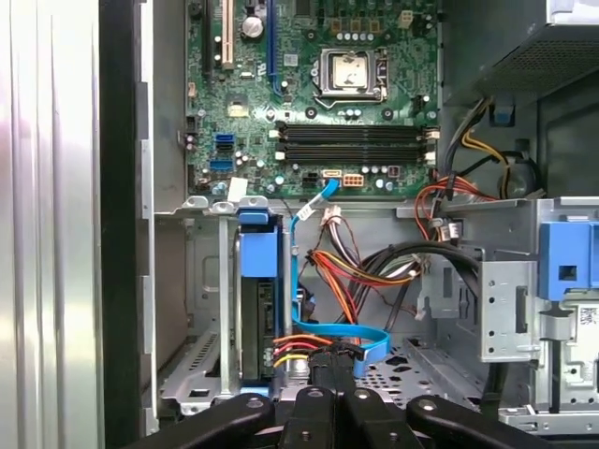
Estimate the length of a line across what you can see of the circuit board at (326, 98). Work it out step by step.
Physical size ≈ 24.6 cm
Endpoints: (188, 97), (436, 99)
Apparent size = √((436 - 188)² + (99 - 97)²) = 248 px
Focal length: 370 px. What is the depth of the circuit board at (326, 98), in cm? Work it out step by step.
Depth = focal length · physical size / apparent size = 370 · 24.6 / 248 = 36.7 cm
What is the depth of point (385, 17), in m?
0.365
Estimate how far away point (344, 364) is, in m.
0.149
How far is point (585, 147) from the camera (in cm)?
31.8
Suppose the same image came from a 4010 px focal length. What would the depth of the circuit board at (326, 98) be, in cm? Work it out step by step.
Depth = focal length · physical size / apparent size = 4010 · 24.6 / 248 = 397.8 cm
